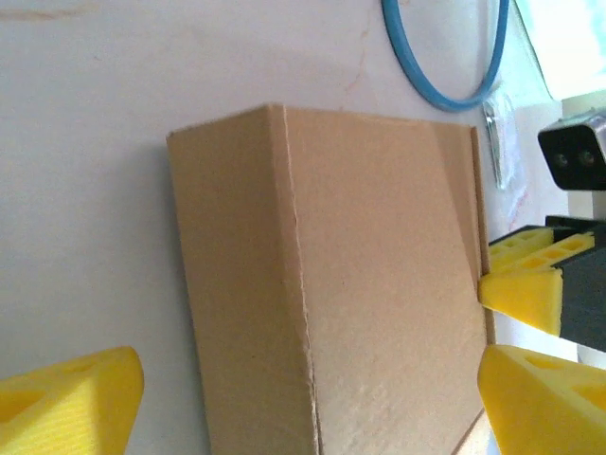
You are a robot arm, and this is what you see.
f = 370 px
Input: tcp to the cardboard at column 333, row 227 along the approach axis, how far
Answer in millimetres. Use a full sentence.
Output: The remaining forward travel before the fingers are even with the cardboard at column 333, row 227 is 29mm.
